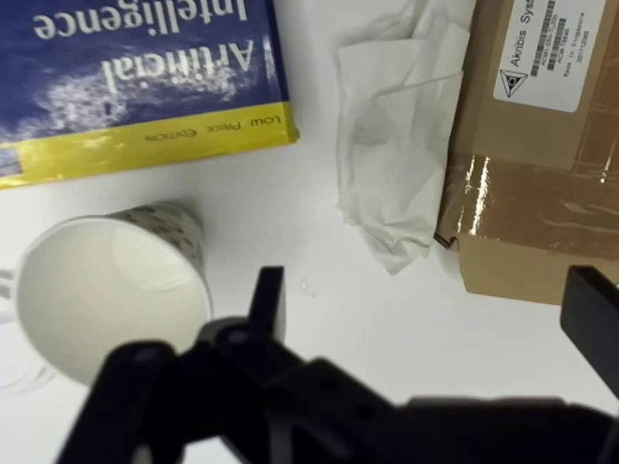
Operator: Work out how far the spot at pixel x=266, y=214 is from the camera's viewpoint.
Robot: Approximately 13.9 inches
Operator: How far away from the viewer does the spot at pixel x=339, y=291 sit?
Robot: Approximately 14.6 inches
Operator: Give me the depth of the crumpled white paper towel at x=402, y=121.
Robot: Approximately 13.6 inches
